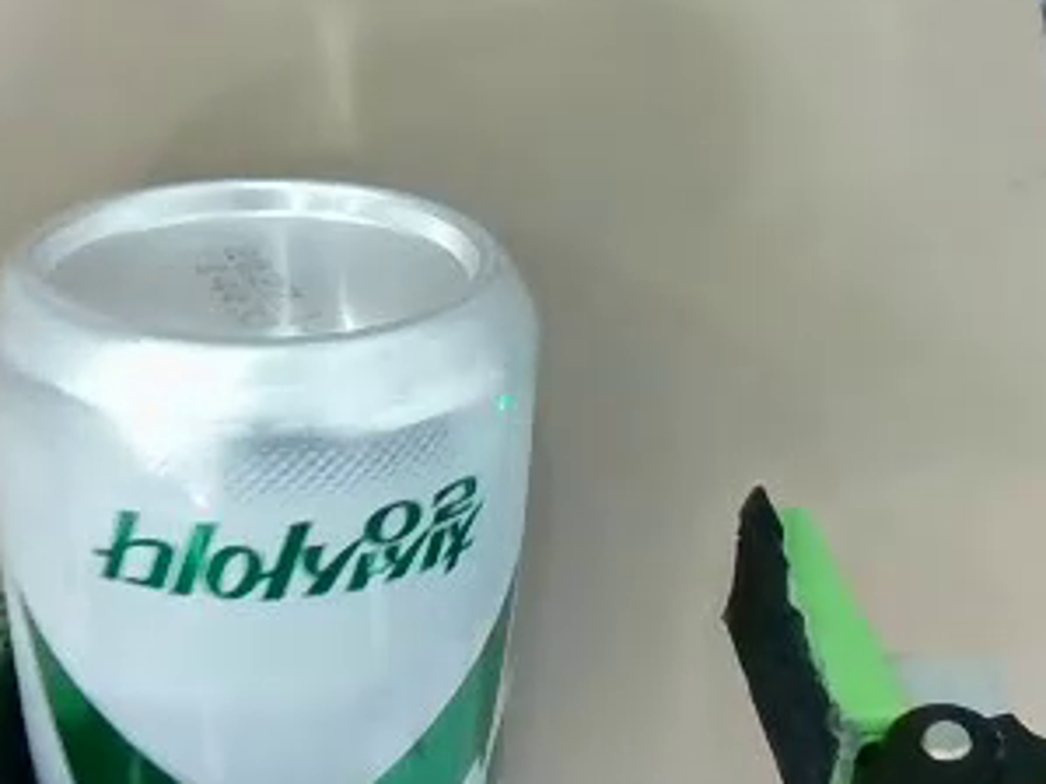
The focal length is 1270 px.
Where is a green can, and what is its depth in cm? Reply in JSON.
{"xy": [246, 600], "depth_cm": 9.6}
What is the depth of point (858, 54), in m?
0.142
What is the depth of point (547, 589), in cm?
16.1
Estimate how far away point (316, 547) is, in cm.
9.5
